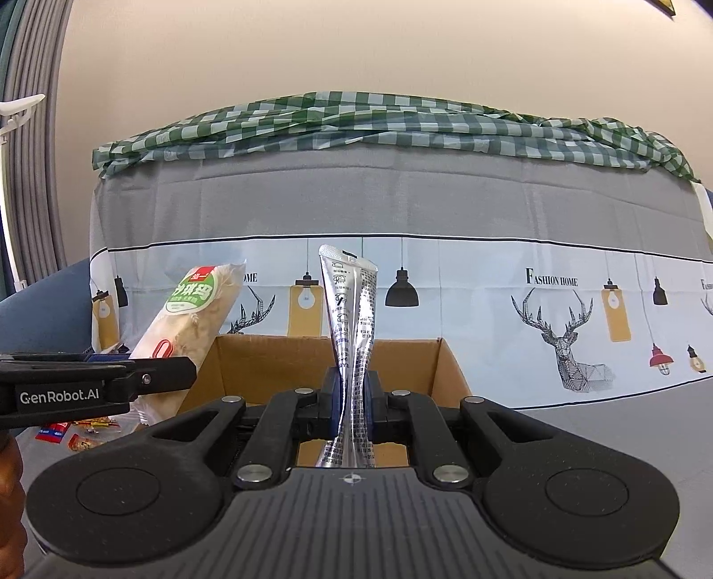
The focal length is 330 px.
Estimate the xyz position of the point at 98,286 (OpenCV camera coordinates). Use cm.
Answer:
(-49.5, -2.5, 50.8)

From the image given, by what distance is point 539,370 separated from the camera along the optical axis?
48.3cm

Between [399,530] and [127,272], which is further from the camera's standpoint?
[127,272]

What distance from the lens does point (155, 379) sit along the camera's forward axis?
145mm

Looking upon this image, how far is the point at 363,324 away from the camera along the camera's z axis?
0.125m

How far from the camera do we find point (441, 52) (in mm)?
623

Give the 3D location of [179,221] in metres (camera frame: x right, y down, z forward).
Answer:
(-0.345, -0.153, 0.585)

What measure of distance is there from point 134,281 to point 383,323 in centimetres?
52.0

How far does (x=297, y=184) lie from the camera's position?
1.885 ft

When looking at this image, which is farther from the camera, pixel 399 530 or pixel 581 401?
pixel 581 401

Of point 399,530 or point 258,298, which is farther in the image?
point 258,298

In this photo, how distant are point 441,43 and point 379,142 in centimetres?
38.0

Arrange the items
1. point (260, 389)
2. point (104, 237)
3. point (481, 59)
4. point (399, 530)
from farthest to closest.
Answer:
point (481, 59), point (104, 237), point (260, 389), point (399, 530)

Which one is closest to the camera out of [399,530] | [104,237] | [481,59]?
[399,530]

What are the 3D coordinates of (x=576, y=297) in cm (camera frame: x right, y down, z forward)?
(42.5, -0.2, 53.3)

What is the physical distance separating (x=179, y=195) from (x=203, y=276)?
0.490 meters

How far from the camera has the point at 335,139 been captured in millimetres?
559

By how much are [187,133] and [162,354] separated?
0.545 m

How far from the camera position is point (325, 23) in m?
0.606

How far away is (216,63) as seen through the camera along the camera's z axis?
25.05 inches

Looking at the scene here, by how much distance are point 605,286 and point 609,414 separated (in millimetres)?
281

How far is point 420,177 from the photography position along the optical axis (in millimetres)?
569

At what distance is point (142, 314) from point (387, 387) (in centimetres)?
52.9
